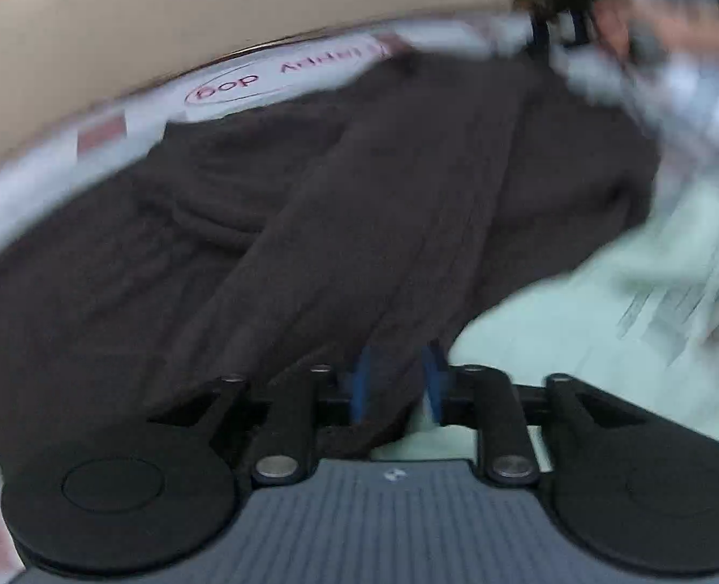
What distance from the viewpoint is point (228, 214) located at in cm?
26.4

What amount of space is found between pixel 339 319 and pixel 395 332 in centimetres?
3.3

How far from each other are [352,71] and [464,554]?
0.505 metres

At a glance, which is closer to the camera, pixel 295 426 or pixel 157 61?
pixel 295 426

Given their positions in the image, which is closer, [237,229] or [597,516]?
[597,516]

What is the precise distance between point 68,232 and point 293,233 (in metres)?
0.218

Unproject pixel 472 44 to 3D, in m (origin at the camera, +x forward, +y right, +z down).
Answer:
(0.512, 0.166, -0.380)

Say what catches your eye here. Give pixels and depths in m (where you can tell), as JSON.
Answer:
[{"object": "dark brown knit sweater", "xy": [290, 225], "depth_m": 0.250}, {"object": "pale mint green shirt", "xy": [630, 333]}]

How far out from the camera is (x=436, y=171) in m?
0.293

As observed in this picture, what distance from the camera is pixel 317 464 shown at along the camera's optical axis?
0.068 meters

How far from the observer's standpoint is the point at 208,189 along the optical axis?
0.919ft

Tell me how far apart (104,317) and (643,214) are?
1.535 ft

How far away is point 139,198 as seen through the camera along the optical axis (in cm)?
29.3

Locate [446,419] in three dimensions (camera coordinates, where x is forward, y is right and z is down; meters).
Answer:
(0.098, 0.022, 0.033)

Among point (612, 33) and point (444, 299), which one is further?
point (612, 33)

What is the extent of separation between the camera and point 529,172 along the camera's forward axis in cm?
32.1

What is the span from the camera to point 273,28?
0.491 metres

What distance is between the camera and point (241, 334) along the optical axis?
8.49 inches
